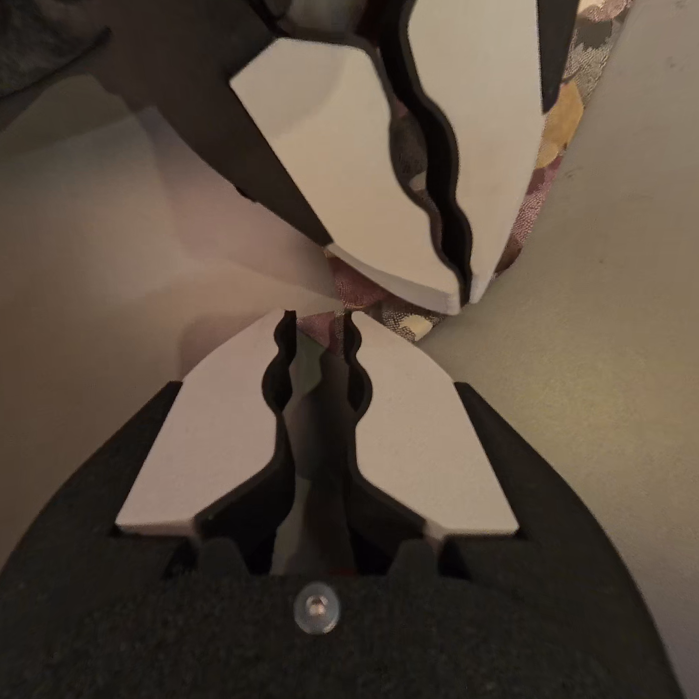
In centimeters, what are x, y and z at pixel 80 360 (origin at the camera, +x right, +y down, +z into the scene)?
(-12.3, 0.5, 16.2)

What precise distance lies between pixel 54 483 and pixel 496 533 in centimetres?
18.4

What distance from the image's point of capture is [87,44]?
0.17 m

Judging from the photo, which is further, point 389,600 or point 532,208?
point 532,208

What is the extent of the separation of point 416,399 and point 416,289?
38mm

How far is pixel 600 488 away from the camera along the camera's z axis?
132 mm

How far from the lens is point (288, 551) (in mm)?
143

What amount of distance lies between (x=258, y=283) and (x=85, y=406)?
0.10 m

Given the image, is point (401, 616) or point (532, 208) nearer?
point (401, 616)

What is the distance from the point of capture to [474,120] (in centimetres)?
8.8

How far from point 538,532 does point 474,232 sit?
7.4 centimetres

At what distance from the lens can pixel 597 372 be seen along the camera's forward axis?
13.5 cm

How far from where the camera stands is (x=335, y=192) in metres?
0.09

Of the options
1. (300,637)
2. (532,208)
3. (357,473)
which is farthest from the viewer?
(532,208)

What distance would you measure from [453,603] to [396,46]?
0.328 feet

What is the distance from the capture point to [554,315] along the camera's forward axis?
0.456 ft

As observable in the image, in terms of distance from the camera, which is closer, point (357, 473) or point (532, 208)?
point (357, 473)

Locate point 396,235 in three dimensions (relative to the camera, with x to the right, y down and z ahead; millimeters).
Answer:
(12, -30, 99)

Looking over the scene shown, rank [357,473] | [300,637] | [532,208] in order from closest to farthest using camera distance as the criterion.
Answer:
[300,637], [357,473], [532,208]

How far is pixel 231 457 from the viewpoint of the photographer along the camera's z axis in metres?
0.07

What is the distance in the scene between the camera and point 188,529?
60mm

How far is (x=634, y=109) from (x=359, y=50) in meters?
0.12

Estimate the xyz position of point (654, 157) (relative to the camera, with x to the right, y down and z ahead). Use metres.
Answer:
(0.105, -0.067, 0.139)
